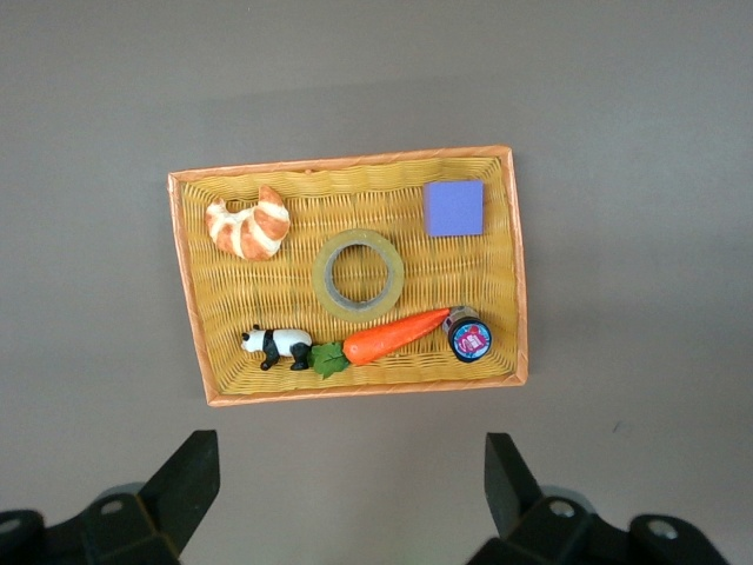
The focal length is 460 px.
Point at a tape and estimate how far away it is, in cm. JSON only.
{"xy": [348, 311], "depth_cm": 55.1}
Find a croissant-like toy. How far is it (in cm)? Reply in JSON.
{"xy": [252, 234], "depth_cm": 53.7}
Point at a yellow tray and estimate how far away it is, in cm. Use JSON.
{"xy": [338, 194], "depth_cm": 57.8}
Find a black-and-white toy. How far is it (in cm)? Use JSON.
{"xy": [278, 344], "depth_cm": 57.6}
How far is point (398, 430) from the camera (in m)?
0.627
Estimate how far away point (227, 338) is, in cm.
58.9
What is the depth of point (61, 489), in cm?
64.1
